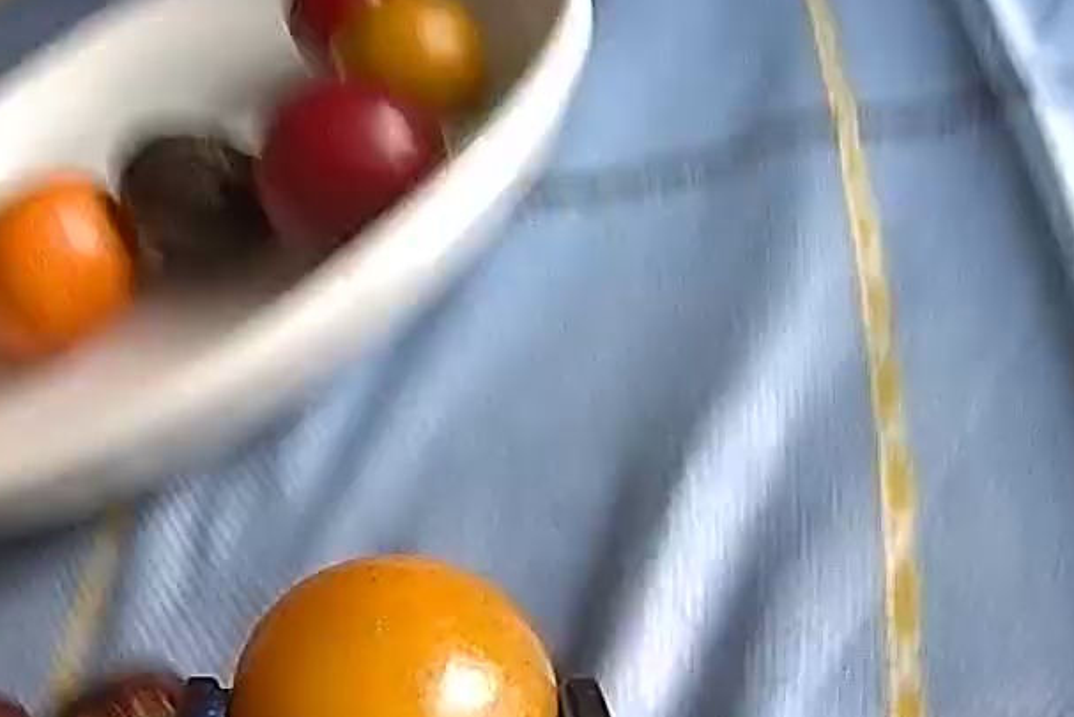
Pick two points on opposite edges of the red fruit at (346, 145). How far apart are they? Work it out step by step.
Real span ≈ 3.6 cm
Endpoints: (269, 215), (400, 98)
Span in the image = sqrt((400 - 269)^2 + (215 - 98)^2) = 176 px
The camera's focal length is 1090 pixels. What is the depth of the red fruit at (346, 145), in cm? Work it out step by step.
Distance = focal length * real span / span in the image = 1090 * 3.6 / 176 = 22.3 cm
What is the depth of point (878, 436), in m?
0.164
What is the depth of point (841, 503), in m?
0.159
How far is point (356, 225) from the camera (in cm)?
21.9
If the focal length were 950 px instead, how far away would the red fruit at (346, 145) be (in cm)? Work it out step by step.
Distance = focal length * real span / span in the image = 950 * 3.6 / 176 = 19.4 cm
